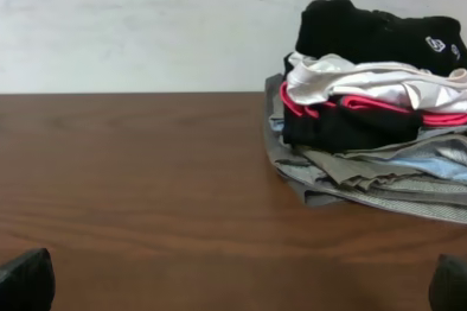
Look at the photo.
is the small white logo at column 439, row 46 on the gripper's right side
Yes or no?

yes

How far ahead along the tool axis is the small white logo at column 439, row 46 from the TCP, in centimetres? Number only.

36.4

